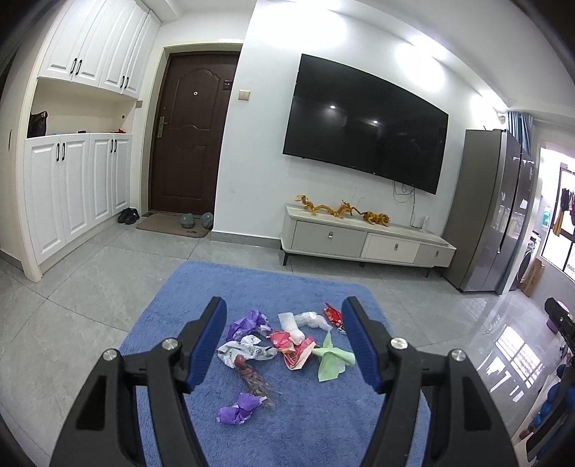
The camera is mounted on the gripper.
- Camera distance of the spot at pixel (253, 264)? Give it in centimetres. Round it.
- It's about 165 centimetres away.
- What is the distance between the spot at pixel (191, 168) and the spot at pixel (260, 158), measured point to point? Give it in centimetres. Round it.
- It comes to 100 centimetres.
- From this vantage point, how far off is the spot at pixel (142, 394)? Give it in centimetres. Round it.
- Depth: 23 centimetres.
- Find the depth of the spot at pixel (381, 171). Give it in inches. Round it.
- The camera is 66 inches from the spot at pixel (381, 171).
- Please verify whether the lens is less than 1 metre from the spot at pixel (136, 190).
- no
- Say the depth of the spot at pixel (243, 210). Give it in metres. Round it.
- The camera is 1.81 metres from the spot at pixel (243, 210).
